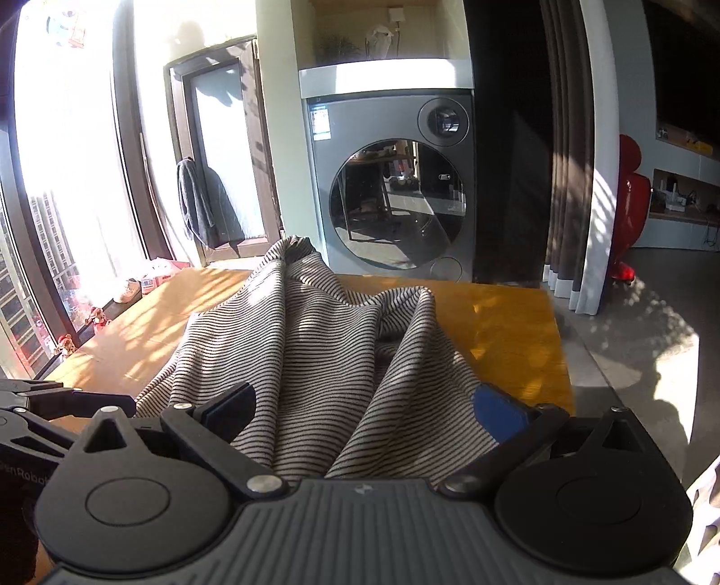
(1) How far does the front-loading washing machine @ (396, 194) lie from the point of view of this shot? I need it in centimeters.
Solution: The front-loading washing machine @ (396, 194) sits about 116.2 cm away.
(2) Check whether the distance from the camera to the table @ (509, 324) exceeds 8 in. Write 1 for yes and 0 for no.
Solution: 1
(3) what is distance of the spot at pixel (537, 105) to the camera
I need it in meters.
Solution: Estimated at 0.968 m.
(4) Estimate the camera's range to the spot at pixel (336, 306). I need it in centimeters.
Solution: 28.8 cm or so.
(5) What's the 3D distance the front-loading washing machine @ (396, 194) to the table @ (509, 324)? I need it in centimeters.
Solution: approx 95.1 cm
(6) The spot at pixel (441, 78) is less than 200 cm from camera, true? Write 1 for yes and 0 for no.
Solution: 1
